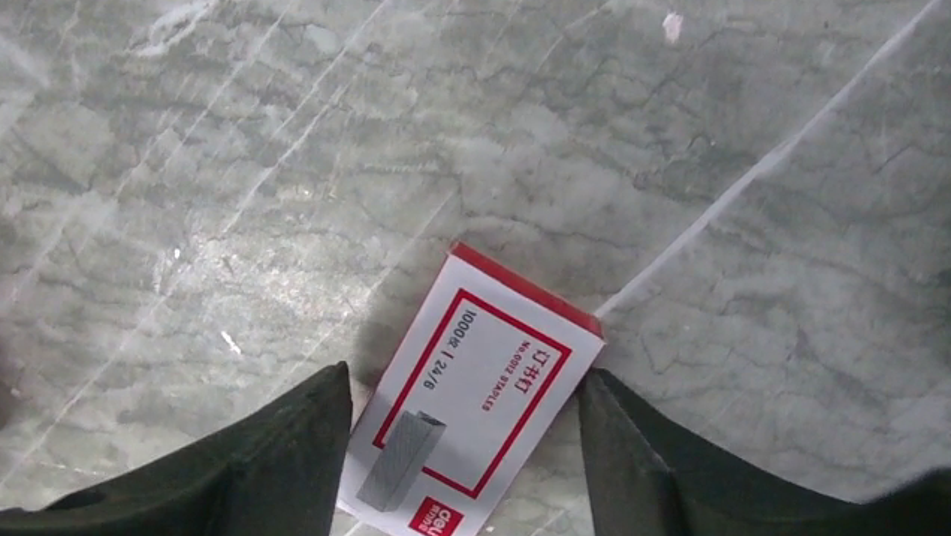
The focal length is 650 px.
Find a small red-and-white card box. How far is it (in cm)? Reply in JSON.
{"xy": [498, 352], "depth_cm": 13.7}
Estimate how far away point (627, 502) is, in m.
0.097
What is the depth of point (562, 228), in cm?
14.3
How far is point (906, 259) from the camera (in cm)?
13.8
